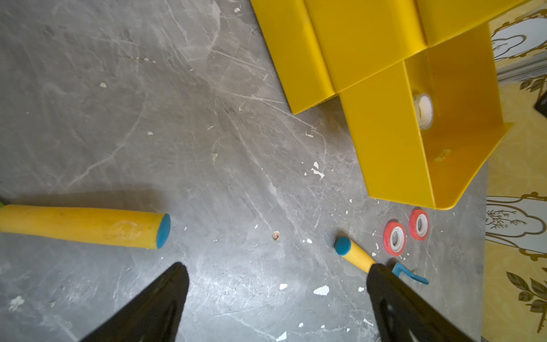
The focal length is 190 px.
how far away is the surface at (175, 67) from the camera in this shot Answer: About 19.1cm.
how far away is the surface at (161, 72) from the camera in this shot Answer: About 18.6cm.
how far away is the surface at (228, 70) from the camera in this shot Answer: About 21.6cm.
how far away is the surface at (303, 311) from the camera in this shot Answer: About 24.6cm.
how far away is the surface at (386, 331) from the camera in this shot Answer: About 8.0cm.
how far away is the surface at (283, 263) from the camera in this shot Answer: About 23.7cm.
